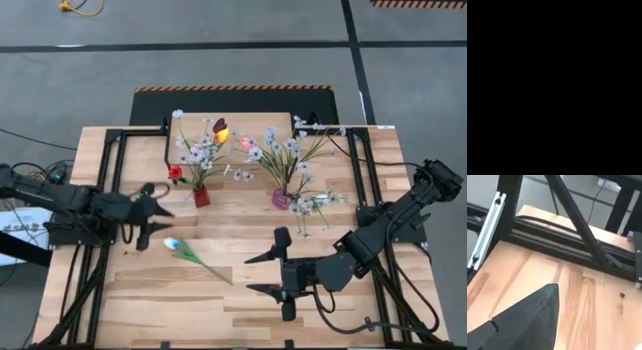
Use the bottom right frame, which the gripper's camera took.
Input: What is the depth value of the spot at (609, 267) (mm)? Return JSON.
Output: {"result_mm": 631}
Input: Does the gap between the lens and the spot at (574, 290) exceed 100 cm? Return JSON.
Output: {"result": false}
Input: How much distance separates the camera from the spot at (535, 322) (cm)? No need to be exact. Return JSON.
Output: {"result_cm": 8}
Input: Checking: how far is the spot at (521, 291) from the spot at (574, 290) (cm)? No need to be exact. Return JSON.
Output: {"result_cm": 10}
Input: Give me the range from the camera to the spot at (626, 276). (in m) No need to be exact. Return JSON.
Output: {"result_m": 0.63}
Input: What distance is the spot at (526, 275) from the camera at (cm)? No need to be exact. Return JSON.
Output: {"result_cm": 58}
